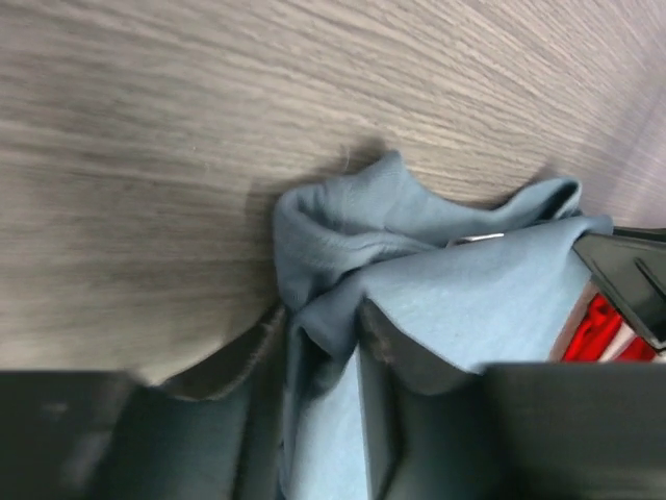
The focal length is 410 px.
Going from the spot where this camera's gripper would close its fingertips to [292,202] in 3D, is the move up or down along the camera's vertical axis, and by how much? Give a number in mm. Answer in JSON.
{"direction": "up", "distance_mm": 34}

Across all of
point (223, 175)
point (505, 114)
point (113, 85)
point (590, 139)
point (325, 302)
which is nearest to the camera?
point (113, 85)

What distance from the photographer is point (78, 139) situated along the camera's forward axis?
0.090m

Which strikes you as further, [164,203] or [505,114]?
[505,114]

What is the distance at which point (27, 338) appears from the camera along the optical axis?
101 millimetres

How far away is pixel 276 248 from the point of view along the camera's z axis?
0.442ft

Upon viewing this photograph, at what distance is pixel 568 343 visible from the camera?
0.464 m

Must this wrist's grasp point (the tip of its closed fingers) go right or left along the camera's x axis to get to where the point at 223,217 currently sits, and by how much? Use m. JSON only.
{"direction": "left", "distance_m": 0.030}

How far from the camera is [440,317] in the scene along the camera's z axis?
0.638ft

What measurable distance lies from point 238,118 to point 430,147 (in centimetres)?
8.6

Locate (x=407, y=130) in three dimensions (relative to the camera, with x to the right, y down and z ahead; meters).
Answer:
(0.028, -0.046, 0.155)

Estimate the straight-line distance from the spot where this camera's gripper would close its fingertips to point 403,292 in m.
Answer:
0.035

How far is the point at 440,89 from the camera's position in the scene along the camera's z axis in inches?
6.16

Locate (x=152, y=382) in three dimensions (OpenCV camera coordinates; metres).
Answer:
(-0.058, 0.042, 0.130)

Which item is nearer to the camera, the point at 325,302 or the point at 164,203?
the point at 164,203

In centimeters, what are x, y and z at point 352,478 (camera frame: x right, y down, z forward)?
(0.9, 11.1, 19.8)

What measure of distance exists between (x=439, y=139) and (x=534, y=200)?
10.3cm

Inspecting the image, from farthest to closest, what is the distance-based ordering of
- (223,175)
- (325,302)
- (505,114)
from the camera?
(505,114) > (325,302) > (223,175)

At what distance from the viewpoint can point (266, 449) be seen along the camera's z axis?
0.084m

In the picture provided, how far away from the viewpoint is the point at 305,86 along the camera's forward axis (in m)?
0.120

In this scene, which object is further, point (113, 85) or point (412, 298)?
point (412, 298)

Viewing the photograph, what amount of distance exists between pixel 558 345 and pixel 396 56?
412 mm

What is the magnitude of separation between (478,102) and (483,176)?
40 mm

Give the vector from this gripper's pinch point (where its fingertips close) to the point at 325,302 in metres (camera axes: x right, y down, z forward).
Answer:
(0.000, -0.001, -0.011)

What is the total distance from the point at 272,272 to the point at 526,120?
0.503 feet

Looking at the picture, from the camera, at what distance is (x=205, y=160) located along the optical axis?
4.36 inches
